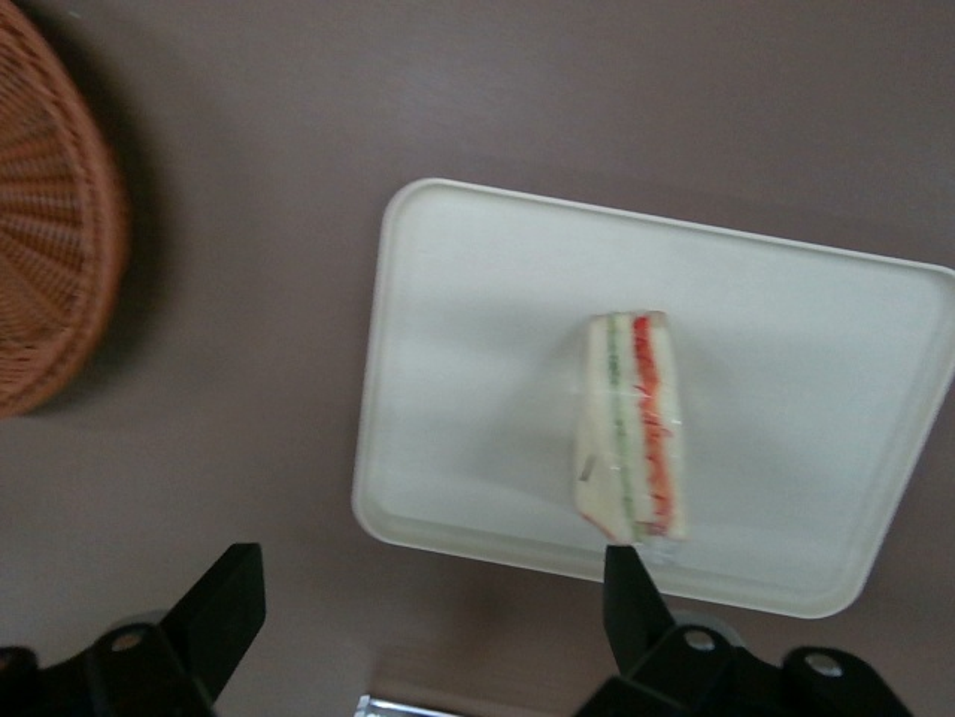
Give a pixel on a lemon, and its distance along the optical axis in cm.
Not visible.
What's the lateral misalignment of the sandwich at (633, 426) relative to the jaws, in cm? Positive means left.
-10.7
